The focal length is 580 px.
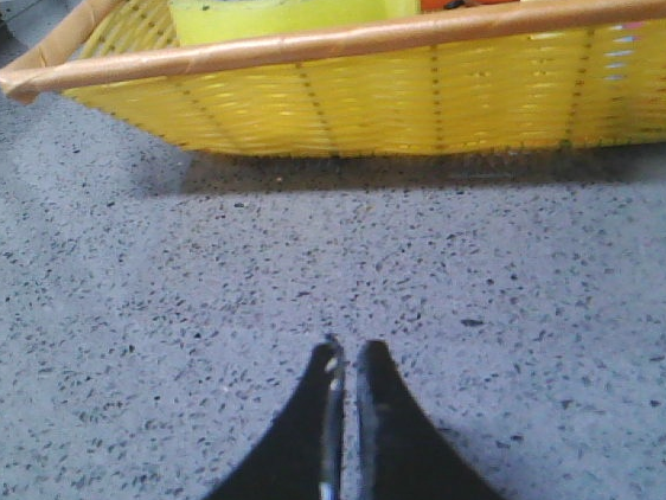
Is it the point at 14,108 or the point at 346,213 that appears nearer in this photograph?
the point at 346,213

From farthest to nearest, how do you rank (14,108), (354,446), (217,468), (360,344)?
(14,108) > (360,344) > (217,468) > (354,446)

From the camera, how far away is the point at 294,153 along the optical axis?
25.0cm

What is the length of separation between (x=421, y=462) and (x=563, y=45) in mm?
145

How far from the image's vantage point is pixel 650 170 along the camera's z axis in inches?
8.46

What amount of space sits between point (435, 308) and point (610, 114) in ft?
0.311

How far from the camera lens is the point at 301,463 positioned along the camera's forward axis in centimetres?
7.5

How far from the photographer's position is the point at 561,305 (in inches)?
6.88

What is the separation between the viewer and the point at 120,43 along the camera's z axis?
27.3cm

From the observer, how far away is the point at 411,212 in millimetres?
219

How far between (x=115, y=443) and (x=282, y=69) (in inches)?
4.94

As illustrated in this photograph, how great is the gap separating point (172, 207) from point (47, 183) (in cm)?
7.7

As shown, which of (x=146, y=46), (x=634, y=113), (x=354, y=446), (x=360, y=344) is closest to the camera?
(x=354, y=446)

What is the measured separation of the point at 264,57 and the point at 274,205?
0.220 feet

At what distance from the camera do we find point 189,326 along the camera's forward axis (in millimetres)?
193

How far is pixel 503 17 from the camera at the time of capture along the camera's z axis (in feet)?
0.543

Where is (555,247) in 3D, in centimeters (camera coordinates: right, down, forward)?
(7.4, -0.1, 19.3)

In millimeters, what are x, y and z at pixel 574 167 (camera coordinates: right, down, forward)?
(93, -32, 223)

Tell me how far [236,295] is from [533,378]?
9.9cm

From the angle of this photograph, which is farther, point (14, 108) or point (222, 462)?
point (14, 108)

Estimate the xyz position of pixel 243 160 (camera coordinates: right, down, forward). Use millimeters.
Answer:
(-42, -42, 269)

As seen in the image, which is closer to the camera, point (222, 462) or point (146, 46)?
point (222, 462)

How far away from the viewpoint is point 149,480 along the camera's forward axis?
154 millimetres
